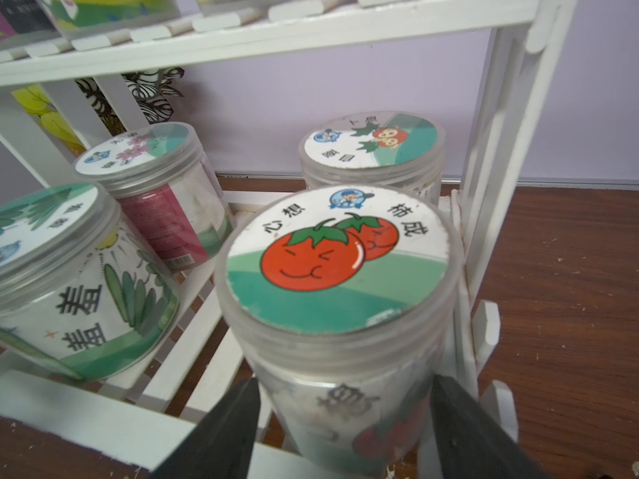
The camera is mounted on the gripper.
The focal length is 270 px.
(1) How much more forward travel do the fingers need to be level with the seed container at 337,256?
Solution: 1.8 centimeters
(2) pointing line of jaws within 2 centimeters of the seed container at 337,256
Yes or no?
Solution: No
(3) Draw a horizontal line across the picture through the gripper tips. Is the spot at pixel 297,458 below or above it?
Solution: Below
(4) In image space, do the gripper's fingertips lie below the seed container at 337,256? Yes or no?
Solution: Yes
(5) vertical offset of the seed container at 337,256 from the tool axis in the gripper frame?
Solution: Up: 4.3 centimeters
